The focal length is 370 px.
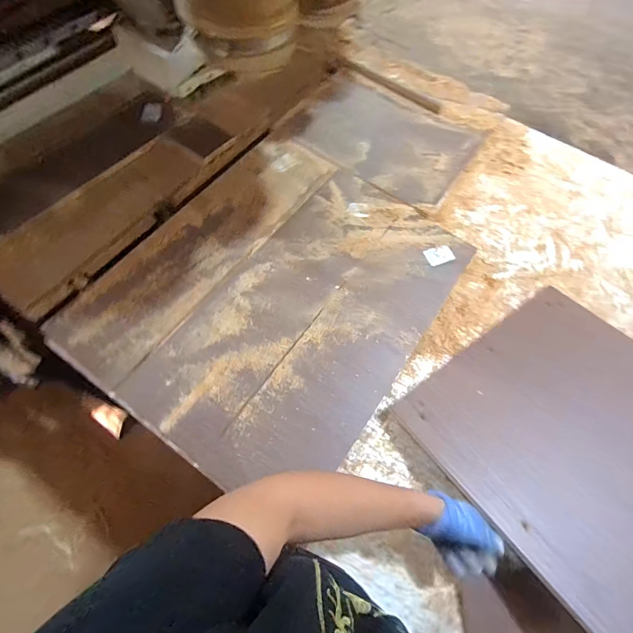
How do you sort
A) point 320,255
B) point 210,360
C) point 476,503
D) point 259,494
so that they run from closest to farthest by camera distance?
point 259,494 → point 476,503 → point 210,360 → point 320,255

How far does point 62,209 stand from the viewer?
87.5 cm

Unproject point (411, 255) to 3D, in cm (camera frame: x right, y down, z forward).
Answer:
(21.2, -13.6, 81.4)

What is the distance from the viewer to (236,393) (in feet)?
2.172

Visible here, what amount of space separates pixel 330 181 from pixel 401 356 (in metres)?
0.471

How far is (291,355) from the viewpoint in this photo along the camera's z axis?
27.41 inches

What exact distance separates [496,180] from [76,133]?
1235 millimetres

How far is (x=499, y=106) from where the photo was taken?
3.388 feet

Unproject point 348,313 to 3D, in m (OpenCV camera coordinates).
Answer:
(0.065, -0.007, 0.741)

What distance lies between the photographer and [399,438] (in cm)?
65.9

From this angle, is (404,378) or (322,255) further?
(322,255)

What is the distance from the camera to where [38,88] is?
0.963 metres

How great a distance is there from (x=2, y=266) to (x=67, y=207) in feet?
0.655

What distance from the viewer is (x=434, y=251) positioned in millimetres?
821

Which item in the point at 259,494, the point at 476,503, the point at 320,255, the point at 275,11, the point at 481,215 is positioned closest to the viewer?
the point at 259,494

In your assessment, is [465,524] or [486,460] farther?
[486,460]

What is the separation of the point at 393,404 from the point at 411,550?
232 millimetres

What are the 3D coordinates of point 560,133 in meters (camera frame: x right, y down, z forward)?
(1.409, -1.054, 2.111)

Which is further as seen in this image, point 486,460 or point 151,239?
point 151,239

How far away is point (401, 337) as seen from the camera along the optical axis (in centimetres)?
72.4

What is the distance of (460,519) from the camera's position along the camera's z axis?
0.486 meters

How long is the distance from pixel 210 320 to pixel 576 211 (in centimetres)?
91.7

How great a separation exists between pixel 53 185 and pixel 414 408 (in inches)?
52.77
